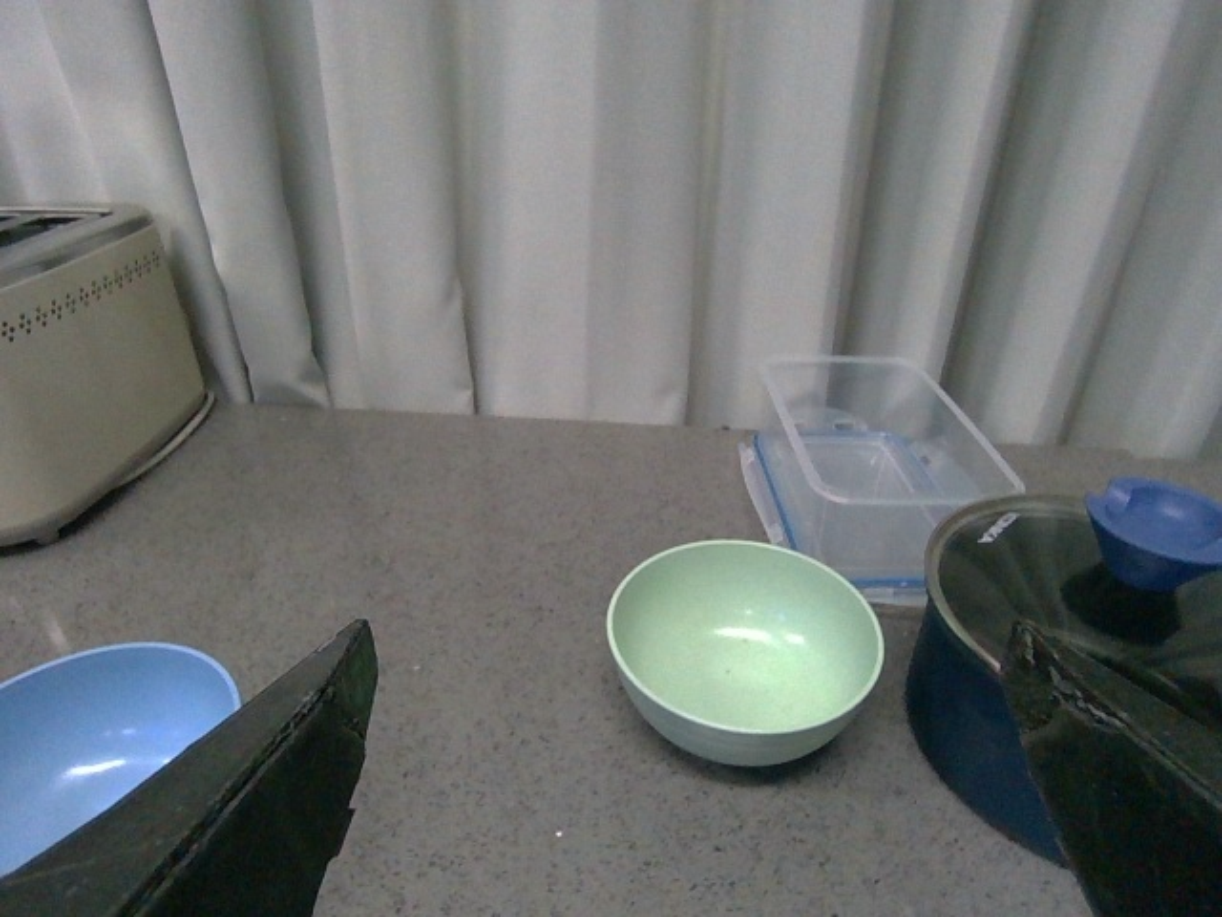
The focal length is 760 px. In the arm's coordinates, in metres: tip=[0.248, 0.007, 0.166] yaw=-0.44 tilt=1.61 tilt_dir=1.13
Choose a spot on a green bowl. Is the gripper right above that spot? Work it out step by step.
Green bowl: pixel (745, 644)
Where the gripper would land: below the image
Gap right in the image ~ 0.064 m
Gap up in the image ~ 0.254 m
Image right, in the arm's axes = (cos(yaw), sin(yaw)) = (cos(-0.44), sin(-0.44)) = (0.905, -0.426)
Image up, in the arm's axes = (-sin(yaw), cos(yaw)) = (0.426, 0.905)
Move = gap right * image right + gap up * image up = 0.064 * (0.905, -0.426) + 0.254 * (0.426, 0.905) = (0.166, 0.203) m
Target = tip + move = (0.248, 0.007) + (0.166, 0.203) = (0.414, 0.210) m
Distance to move = sqrt(0.166**2 + 0.203**2) = 0.262 m
Lined up (within 0.02 m)? 0.262 >= 0.02, so no
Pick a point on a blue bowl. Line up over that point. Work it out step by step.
Blue bowl: pixel (96, 717)
Where the gripper would land: below the image
Gap right in the image ~ -0.260 m
Gap up in the image ~ 0.185 m
Image right, in the arm's axes = (cos(yaw), sin(yaw)) = (cos(-0.44), sin(-0.44)) = (0.905, -0.426)
Image up, in the arm's axes = (-sin(yaw), cos(yaw)) = (0.426, 0.905)
Move = gap right * image right + gap up * image up = -0.260 * (0.905, -0.426) + 0.185 * (0.426, 0.905) = (-0.156, 0.278) m
Target = tip + move = (0.248, 0.007) + (-0.156, 0.278) = (0.092, 0.285) m
Distance to move = sqrt((-0.156)**2 + 0.278**2) = 0.319 m
Lined up already (within 0.02 m)? 0.319 >= 0.02, so no
